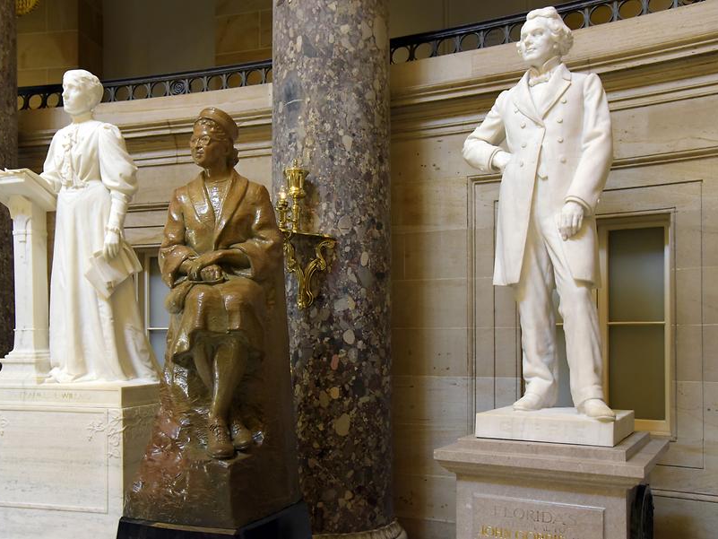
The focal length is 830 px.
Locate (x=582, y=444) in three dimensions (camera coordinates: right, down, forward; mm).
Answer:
(1018, 798, 3787)

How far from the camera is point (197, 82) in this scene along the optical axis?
928 cm

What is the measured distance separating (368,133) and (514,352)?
1.86m

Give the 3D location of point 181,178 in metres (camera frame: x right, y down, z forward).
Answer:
(-1.56, -0.80, 7.27)

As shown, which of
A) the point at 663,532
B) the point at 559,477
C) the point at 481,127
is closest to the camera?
the point at 559,477

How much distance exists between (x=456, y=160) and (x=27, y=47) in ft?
19.6

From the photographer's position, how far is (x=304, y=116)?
556cm

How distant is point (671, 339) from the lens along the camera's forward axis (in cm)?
544

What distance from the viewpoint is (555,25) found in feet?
13.7

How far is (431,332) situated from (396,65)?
6.70 ft

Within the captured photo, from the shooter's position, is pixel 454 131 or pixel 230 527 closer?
pixel 230 527

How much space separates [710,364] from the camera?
528 centimetres

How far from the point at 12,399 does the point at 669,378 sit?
4.23 metres

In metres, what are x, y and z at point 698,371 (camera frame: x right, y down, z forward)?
(2.17, 0.65, 5.31)

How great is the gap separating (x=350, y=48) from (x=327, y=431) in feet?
8.37

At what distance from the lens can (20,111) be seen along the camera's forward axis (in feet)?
25.3

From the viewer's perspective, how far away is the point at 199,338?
4171 mm

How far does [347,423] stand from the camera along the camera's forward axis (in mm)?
5363

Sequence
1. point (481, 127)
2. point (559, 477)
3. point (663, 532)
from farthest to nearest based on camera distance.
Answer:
1. point (663, 532)
2. point (481, 127)
3. point (559, 477)

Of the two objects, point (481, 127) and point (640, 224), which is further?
point (640, 224)

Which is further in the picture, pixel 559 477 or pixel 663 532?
pixel 663 532

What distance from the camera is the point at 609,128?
160 inches

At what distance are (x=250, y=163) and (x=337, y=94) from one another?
64.1 inches
